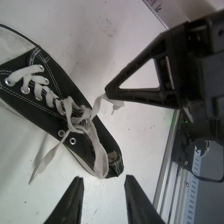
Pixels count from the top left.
1. do i go right to grab the aluminium rail at (168, 147)?
yes
